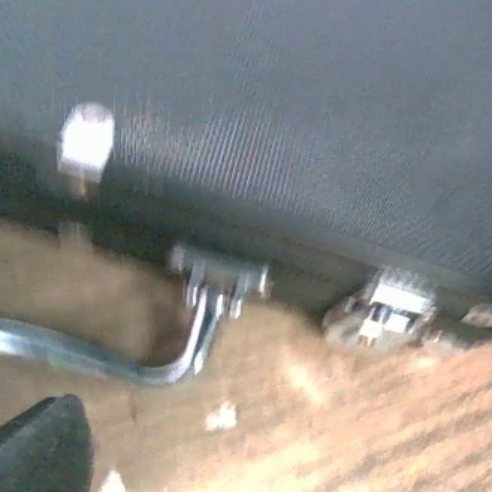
Sideways distance, fingertips to the handle @ 2,337, in mm? Left 95 mm
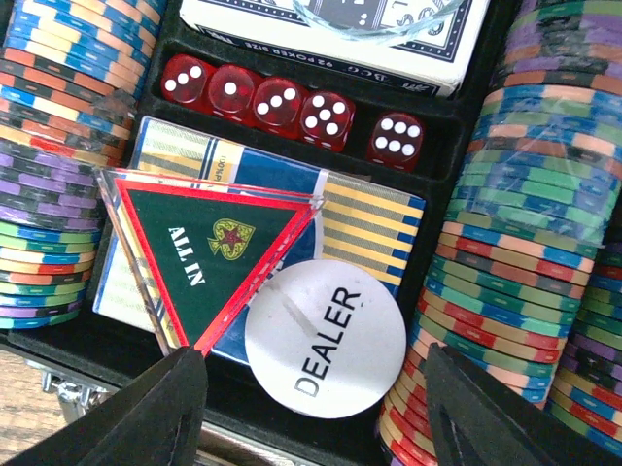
Sideways distance, fingertips to the triangle, in mm? Left 31 mm
